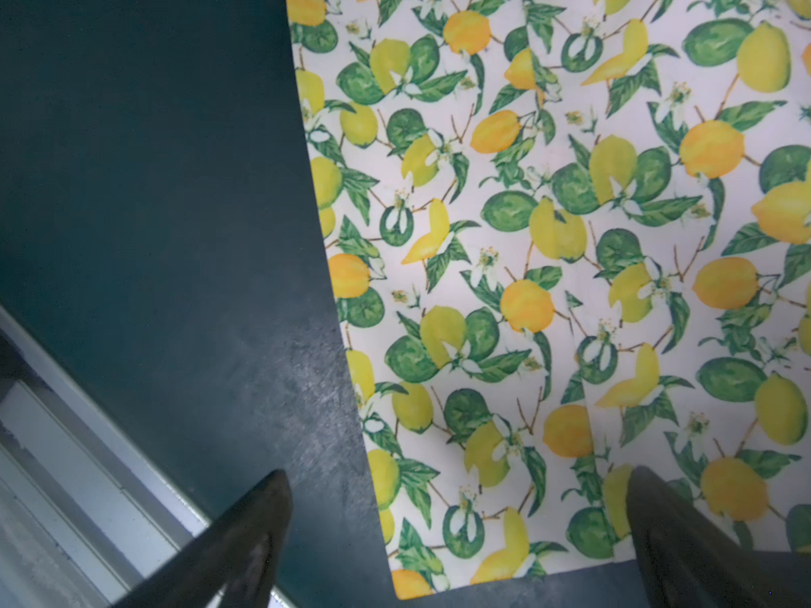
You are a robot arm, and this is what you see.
the lemon skirt near 588,262 horizontal offset from tool tip	2.5 in to the right.
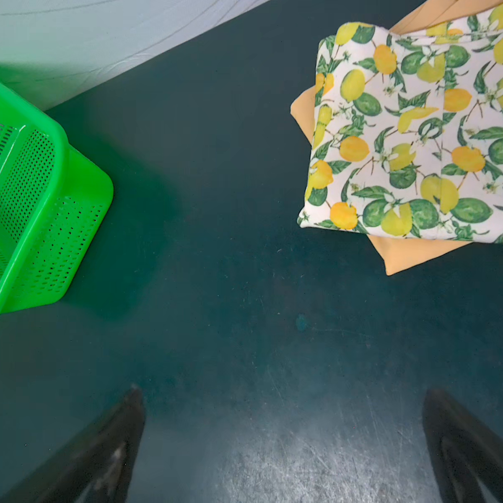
the green basket near 78,225 horizontal offset from tool tip	10.5 in to the left.
